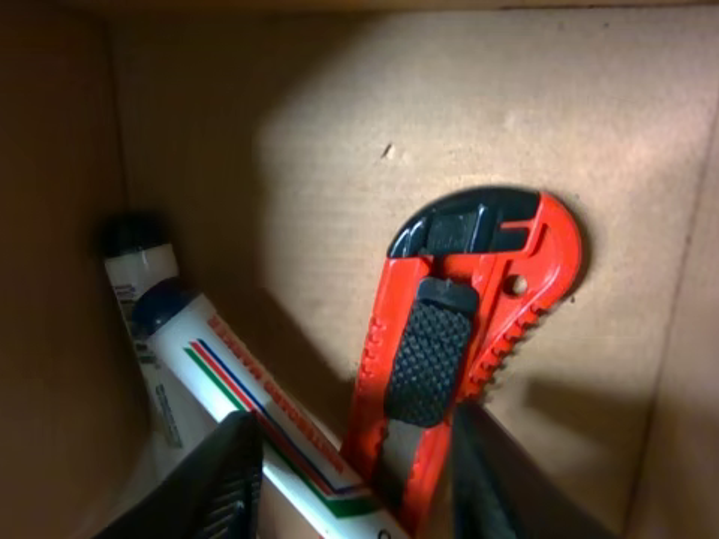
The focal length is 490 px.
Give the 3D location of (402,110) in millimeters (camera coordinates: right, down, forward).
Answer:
(9, -35, 106)

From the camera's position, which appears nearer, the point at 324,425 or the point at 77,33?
the point at 77,33

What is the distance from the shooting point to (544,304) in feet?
0.35

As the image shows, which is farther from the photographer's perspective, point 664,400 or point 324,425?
point 324,425

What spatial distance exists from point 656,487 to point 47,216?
0.485 feet

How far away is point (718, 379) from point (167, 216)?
0.12 meters

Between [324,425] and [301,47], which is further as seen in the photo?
[324,425]

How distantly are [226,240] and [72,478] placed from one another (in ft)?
0.22

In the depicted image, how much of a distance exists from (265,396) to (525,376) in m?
0.06

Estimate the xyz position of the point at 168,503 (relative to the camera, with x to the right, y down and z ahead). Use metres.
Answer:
(-0.026, 0.032, 0.065)

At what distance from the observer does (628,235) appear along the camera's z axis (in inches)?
4.15

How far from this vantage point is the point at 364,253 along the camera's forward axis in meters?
0.12

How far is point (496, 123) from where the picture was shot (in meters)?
0.10

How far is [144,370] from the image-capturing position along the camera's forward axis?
0.12 meters

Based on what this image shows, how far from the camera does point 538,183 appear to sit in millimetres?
105

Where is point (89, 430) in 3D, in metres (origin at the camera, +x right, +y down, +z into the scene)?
(-0.067, 0.040, 0.117)

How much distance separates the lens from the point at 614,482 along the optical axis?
0.400 ft

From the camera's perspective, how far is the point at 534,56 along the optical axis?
0.324ft

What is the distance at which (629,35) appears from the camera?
0.10 m

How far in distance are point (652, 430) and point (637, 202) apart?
0.179ft

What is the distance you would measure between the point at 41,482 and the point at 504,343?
107mm
